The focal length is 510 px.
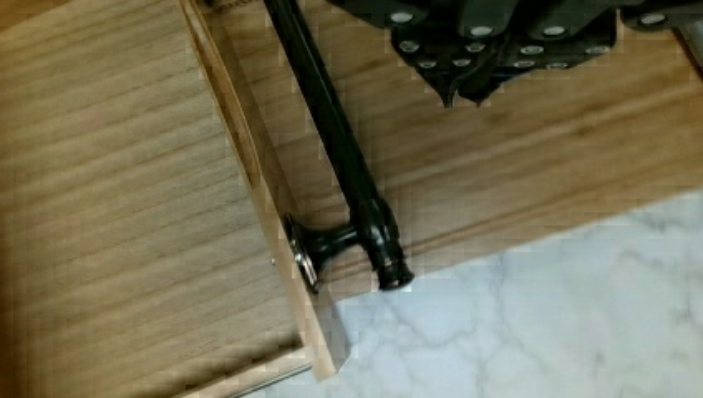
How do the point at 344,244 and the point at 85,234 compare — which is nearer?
the point at 344,244

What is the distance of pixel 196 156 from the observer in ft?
1.311

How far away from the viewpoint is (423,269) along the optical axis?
0.375 metres

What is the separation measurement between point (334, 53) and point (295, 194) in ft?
0.379

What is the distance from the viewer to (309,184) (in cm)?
39.2

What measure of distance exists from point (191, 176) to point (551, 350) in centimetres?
30.0

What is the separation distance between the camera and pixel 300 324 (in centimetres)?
28.6

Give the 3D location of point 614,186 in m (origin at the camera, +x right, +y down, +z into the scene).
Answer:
(0.185, -0.005, 0.373)

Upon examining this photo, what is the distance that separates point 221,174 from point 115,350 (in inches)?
5.93

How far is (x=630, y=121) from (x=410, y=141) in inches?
6.39

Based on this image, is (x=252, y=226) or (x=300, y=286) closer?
(x=300, y=286)

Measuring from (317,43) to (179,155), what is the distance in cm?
13.9

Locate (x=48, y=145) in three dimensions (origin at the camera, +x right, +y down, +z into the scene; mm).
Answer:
(-248, -39, 410)

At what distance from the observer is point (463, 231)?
376 millimetres

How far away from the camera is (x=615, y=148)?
377mm

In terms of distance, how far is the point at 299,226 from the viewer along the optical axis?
1.022 ft

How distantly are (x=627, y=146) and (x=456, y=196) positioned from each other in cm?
12.9

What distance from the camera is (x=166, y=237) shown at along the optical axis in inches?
15.39

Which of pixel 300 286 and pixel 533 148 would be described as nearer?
pixel 300 286

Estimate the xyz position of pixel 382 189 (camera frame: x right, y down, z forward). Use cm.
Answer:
(1.7, -0.3, 38.6)

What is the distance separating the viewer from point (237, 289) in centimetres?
37.9
